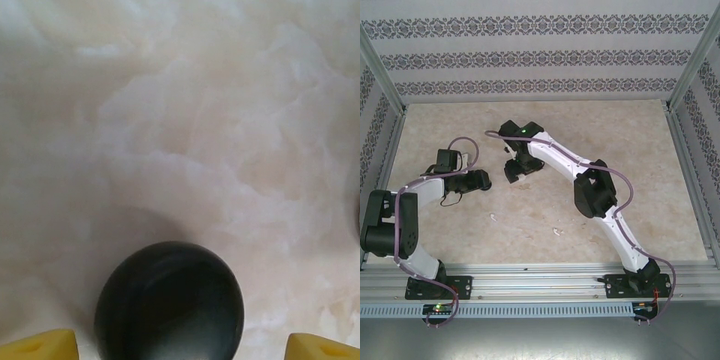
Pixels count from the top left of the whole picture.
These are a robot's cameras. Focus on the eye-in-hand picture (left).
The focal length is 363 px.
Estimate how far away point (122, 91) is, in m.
0.117
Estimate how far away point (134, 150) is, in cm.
11.9
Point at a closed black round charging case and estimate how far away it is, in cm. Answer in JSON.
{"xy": [169, 321], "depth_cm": 10.4}
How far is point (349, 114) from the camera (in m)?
0.173
